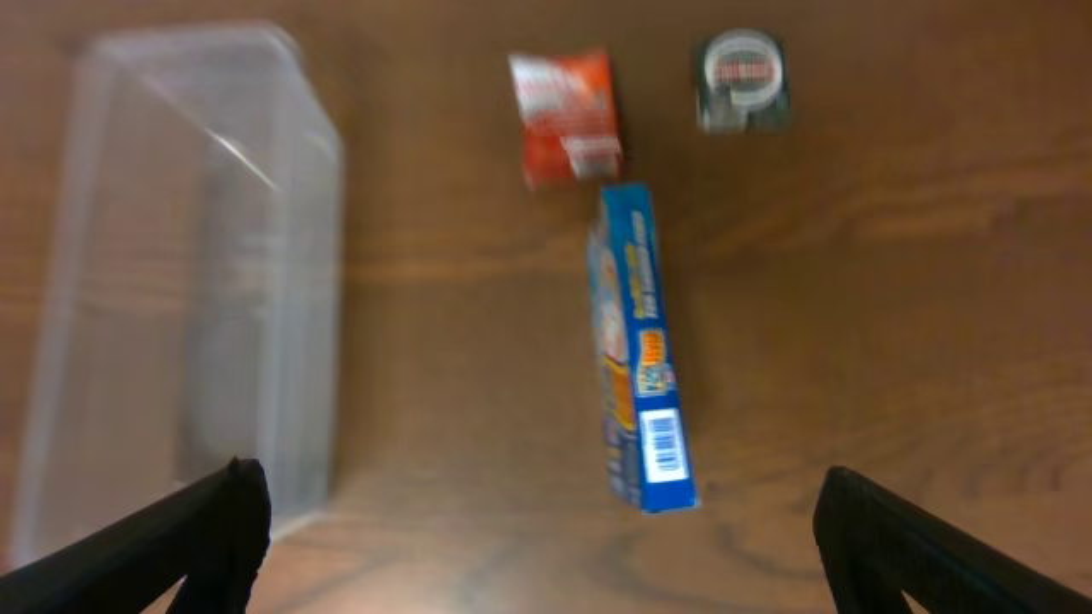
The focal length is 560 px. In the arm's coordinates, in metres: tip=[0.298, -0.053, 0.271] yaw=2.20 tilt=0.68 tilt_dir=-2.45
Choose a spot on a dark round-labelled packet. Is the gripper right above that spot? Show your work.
Dark round-labelled packet: pixel (741, 75)
Where the gripper would land: (565, 460)
Error right in the image ≈ 0.129 m
Error up in the image ≈ 0.265 m
Image right, in the arm's axes = (cos(yaw), sin(yaw)) = (cos(2.20), sin(2.20)) = (-0.589, 0.808)
Image up, in the arm's axes = (-sin(yaw), cos(yaw)) = (-0.808, -0.589)
Move = error right * image right + error up * image up = 0.129 * (-0.589, 0.808) + 0.265 * (-0.808, -0.589) = (-0.290, -0.052) m
New position = tip + move = (0.298, -0.053) + (-0.290, -0.052) = (0.008, -0.105) m
Distance to move = sqrt((-0.290)^2 + (-0.052)^2) = 0.295 m
Lined up (within 0.02 m)? 0.295 >= 0.02, so no
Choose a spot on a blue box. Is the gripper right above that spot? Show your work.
Blue box: pixel (654, 483)
Where the gripper would land: (565, 460)
Error right in the image ≈ 0.045 m
Error up in the image ≈ -0.008 m
Image right, in the arm's axes = (cos(yaw), sin(yaw)) = (cos(2.20), sin(2.20)) = (-0.589, 0.808)
Image up, in the arm's axes = (-sin(yaw), cos(yaw)) = (-0.808, -0.589)
Move = error right * image right + error up * image up = 0.045 * (-0.589, 0.808) + (-0.008) * (-0.808, -0.589) = (-0.020, 0.041) m
New position = tip + move = (0.298, -0.053) + (-0.020, 0.041) = (0.278, -0.012) m
Distance to move = sqrt((-0.020)^2 + 0.041^2) = 0.046 m
Lined up (within 0.02 m)? 0.046 >= 0.02, so no
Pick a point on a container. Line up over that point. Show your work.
Container: pixel (188, 365)
Where the gripper would land: (565, 460)
Error right in the image ≈ -0.270 m
Error up in the image ≈ 0.064 m
Image right, in the arm's axes = (cos(yaw), sin(yaw)) = (cos(2.20), sin(2.20)) = (-0.589, 0.808)
Image up, in the arm's axes = (-sin(yaw), cos(yaw)) = (-0.808, -0.589)
Move = error right * image right + error up * image up = -0.270 * (-0.589, 0.808) + 0.064 * (-0.808, -0.589) = (0.107, -0.256) m
New position = tip + move = (0.298, -0.053) + (0.107, -0.256) = (0.405, -0.309) m
Distance to move = sqrt(0.107^2 + (-0.256)^2) = 0.277 m
Lined up before the move (within 0.02 m)? 0.277 >= 0.02, so no
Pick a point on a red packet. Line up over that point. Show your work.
Red packet: pixel (563, 84)
Where the gripper would land: (565, 460)
Error right in the image ≈ 0.003 m
Error up in the image ≈ 0.257 m
Image right, in the arm's axes = (cos(yaw), sin(yaw)) = (cos(2.20), sin(2.20)) = (-0.589, 0.808)
Image up, in the arm's axes = (-sin(yaw), cos(yaw)) = (-0.808, -0.589)
Move = error right * image right + error up * image up = 0.003 * (-0.589, 0.808) + 0.257 * (-0.808, -0.589) = (-0.209, -0.149) m
New position = tip + move = (0.298, -0.053) + (-0.209, -0.149) = (0.089, -0.202) m
Distance to move = sqrt((-0.209)^2 + (-0.149)^2) = 0.257 m
Lined up before the move (within 0.02 m)? 0.257 >= 0.02, so no
